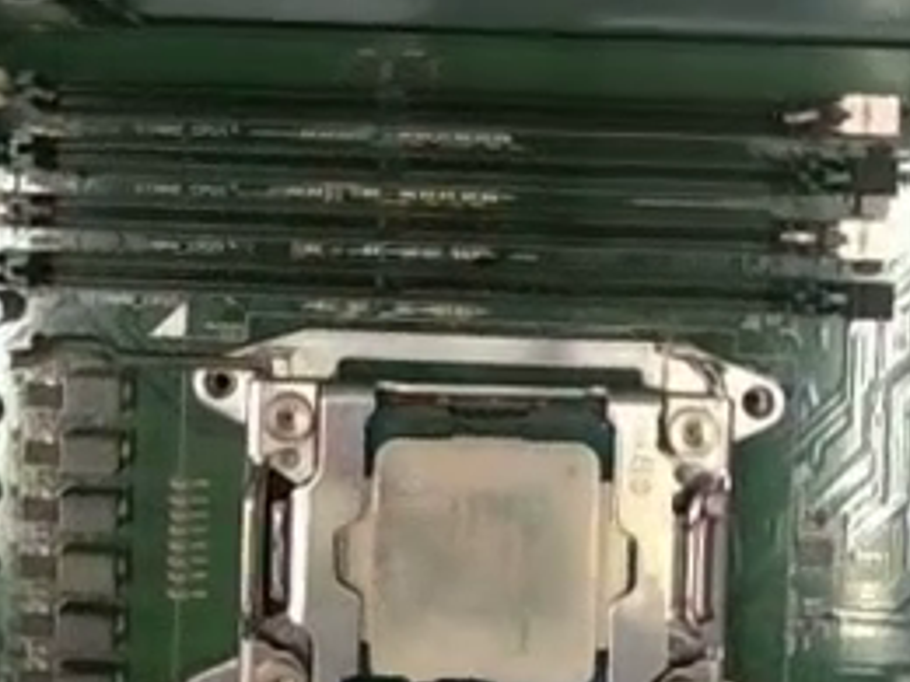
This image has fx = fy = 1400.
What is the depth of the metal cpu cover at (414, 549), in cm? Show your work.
True span ≈ 8.3 cm
Edge pixels: (244, 544), (727, 560)
Span in pixels = √((727 − 244)² + (560 − 544)²) = 483 px
Distance = focal length × true span ÷ span in pixels = 1400 × 8.3 ÷ 483 = 24.1 cm
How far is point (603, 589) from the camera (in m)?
0.235
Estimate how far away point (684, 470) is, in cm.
23.9
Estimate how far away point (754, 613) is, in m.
0.242
